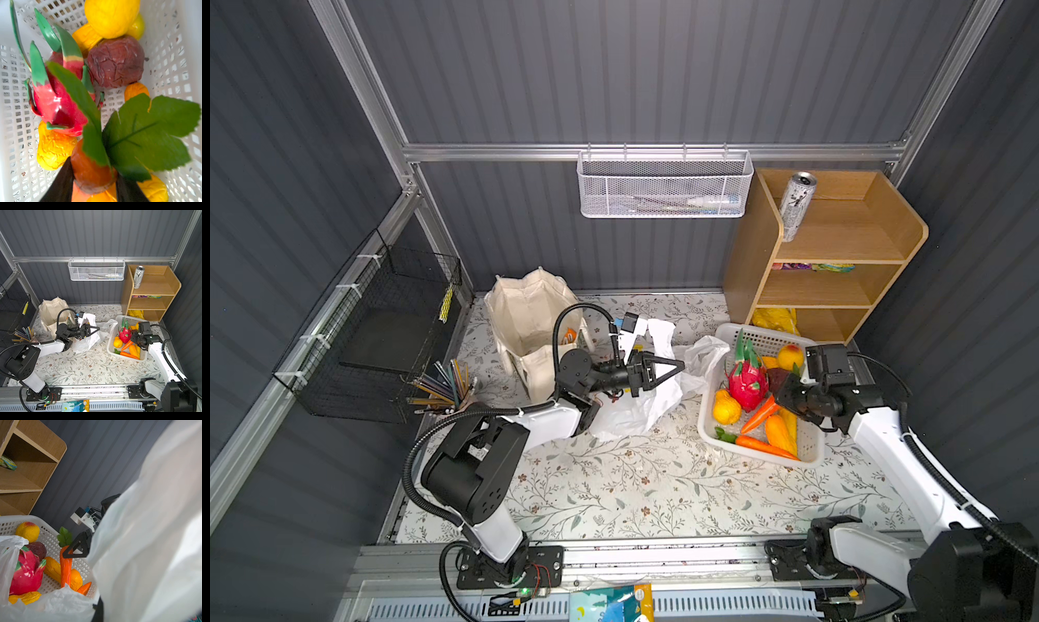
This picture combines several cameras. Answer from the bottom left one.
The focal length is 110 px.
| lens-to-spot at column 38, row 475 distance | 56 centimetres |
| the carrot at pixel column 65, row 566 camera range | 33 centimetres |
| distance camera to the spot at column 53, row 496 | 64 centimetres |
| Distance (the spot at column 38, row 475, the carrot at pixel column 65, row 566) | 44 centimetres |
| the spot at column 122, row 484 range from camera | 62 centimetres |
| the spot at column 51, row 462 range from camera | 55 centimetres |
